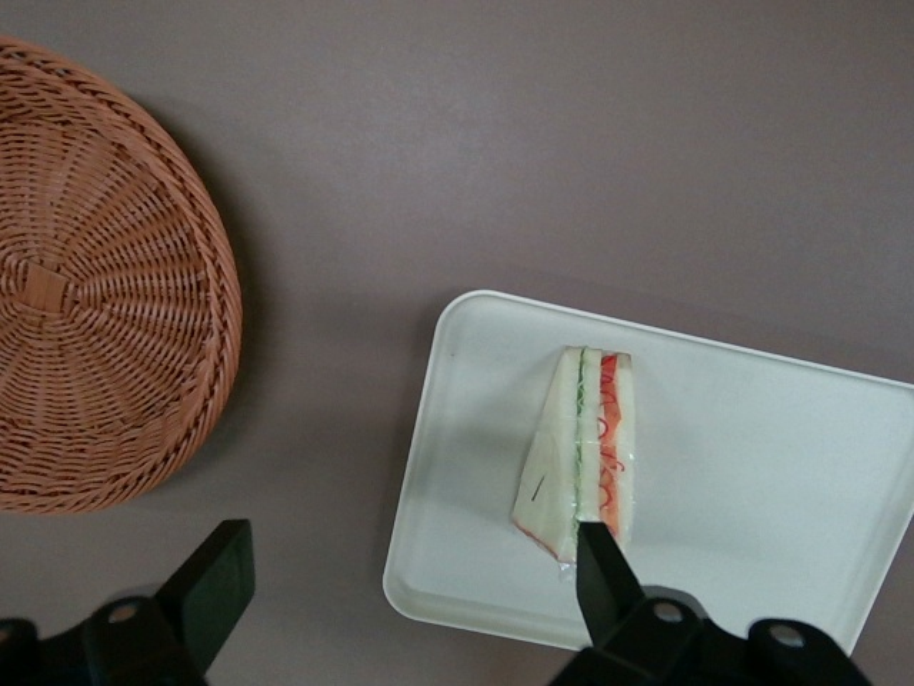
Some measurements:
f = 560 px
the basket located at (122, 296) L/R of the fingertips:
left
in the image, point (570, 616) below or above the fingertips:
below
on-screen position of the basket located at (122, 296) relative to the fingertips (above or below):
above
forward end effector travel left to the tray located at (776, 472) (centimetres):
24.3
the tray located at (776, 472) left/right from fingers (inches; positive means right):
10.0
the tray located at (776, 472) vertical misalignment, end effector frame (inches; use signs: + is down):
3.2
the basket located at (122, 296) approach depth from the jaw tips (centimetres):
22.3
